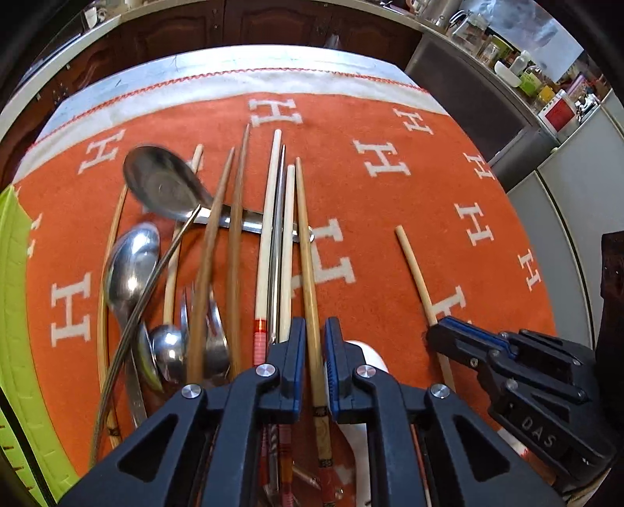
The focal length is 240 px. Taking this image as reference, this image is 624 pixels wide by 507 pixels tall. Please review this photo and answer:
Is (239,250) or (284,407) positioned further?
(239,250)

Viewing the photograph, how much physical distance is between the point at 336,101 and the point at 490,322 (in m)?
0.265

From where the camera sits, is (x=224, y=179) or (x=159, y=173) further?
(x=224, y=179)

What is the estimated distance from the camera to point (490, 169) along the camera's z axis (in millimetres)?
252

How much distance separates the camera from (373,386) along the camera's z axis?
7.1 centimetres

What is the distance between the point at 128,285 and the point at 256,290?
7.5cm

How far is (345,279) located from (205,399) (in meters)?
0.104

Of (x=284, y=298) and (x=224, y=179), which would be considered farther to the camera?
(x=224, y=179)

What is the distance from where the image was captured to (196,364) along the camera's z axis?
0.300 feet

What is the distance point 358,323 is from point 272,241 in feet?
0.225

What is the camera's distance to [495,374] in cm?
8.2

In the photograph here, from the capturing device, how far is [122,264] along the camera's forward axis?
0.358 ft

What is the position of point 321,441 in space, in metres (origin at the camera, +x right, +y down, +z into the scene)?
(0.005, 0.088, 0.096)

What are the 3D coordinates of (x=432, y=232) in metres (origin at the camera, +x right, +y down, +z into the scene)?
(0.098, -0.026, 0.176)

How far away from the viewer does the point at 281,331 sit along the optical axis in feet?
0.376

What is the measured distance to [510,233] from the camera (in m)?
0.211

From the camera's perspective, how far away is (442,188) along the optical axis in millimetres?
201
